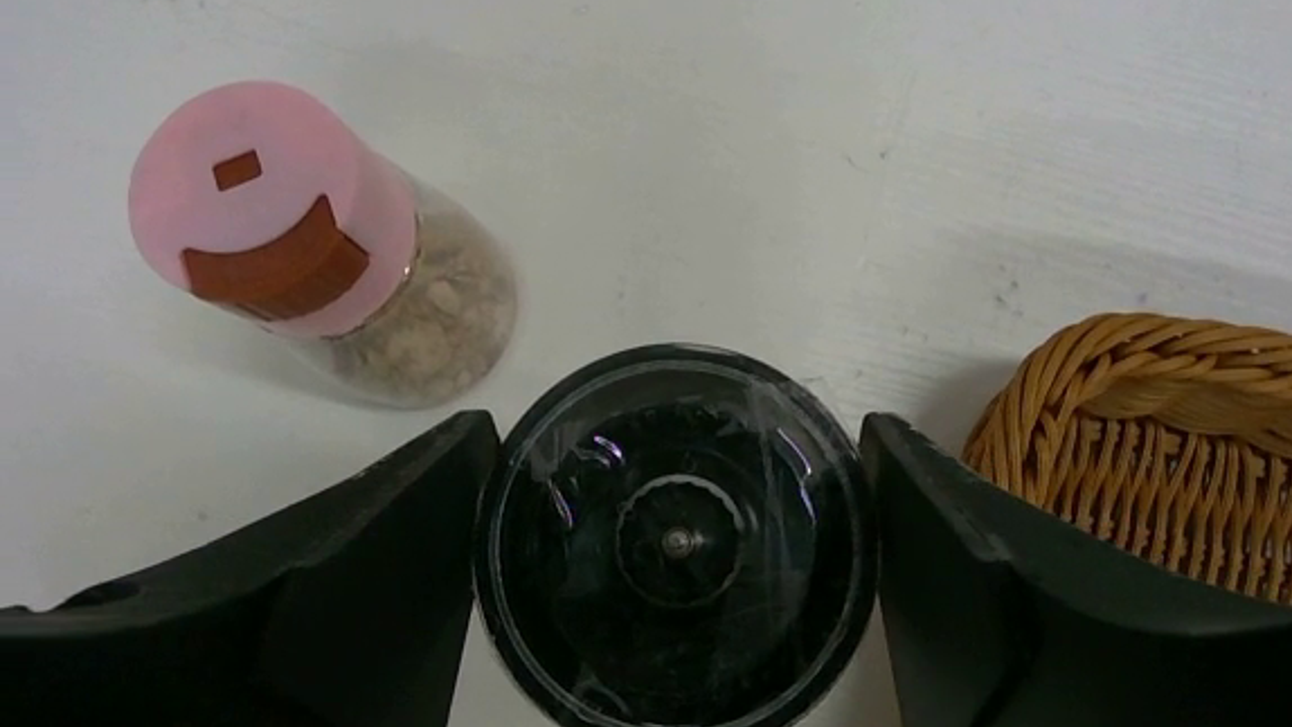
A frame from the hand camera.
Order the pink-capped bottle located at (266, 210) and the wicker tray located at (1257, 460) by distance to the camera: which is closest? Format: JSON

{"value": "pink-capped bottle"}

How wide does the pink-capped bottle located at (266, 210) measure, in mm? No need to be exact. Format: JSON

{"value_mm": 43}

